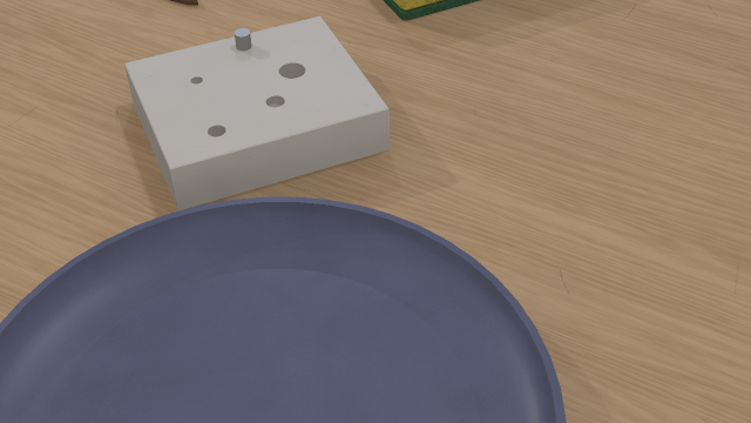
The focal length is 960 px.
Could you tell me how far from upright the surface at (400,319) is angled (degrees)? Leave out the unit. 90
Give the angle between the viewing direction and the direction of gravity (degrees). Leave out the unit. 46
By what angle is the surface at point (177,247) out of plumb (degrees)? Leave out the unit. 63
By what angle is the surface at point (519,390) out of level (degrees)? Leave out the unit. 26
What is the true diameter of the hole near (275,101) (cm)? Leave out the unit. 1
